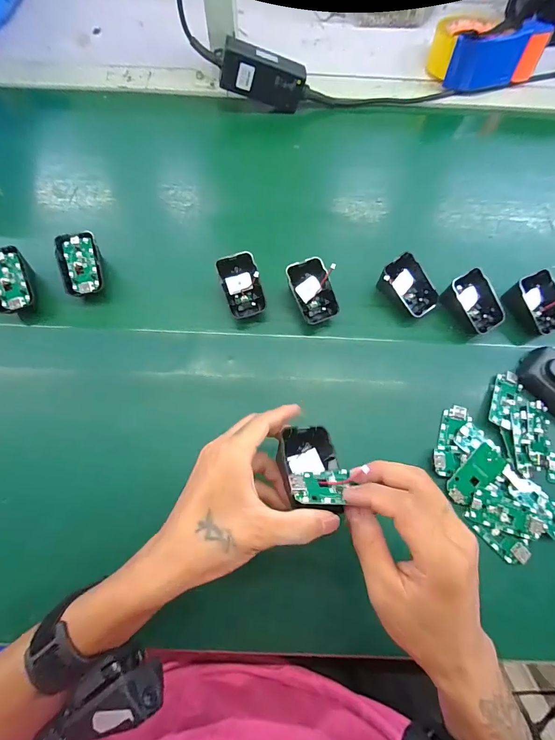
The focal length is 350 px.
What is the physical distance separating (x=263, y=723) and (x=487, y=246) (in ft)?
1.933

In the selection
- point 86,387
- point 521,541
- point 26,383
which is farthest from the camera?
point 86,387

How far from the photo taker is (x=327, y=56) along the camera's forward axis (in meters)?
0.592

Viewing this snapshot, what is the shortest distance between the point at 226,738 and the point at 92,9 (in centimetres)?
106.4

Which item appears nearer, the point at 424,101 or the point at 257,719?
the point at 257,719

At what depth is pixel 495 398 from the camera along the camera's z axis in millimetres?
366

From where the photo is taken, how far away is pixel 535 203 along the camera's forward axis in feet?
1.580

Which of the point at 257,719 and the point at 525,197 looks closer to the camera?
the point at 257,719

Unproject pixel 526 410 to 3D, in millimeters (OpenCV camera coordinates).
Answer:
(258, 42, 359)

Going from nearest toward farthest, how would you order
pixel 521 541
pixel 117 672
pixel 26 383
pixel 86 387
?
pixel 117 672 → pixel 521 541 → pixel 26 383 → pixel 86 387

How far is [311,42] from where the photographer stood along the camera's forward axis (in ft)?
1.935

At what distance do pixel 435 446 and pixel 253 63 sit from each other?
54.0cm

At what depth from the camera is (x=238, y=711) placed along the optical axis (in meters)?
0.331

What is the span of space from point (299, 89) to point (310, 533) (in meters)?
0.578

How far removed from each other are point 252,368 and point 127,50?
0.626 metres

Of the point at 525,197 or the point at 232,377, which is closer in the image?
the point at 232,377

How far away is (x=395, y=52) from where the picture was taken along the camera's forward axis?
578mm

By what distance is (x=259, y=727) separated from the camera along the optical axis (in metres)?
0.325

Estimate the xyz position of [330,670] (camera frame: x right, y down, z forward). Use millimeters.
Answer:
(58, 328, 379)

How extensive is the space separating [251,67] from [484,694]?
0.684m

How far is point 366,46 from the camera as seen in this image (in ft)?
1.903

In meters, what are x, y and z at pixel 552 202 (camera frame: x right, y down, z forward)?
(0.381, -0.232, 0.481)

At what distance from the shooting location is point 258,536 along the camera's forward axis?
0.739 ft
